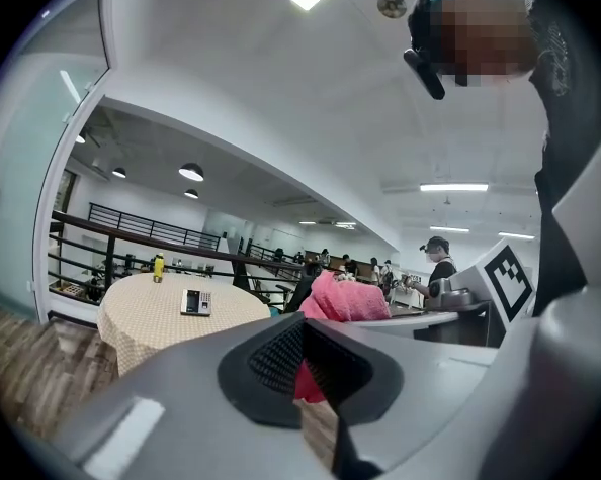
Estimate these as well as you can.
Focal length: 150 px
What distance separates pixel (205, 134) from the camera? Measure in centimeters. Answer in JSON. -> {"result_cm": 140.4}
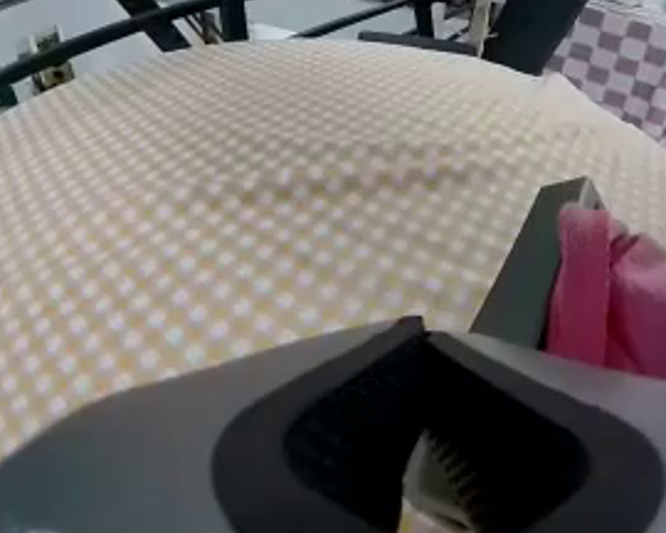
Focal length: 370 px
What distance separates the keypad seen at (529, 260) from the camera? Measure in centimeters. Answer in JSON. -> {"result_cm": 15.4}
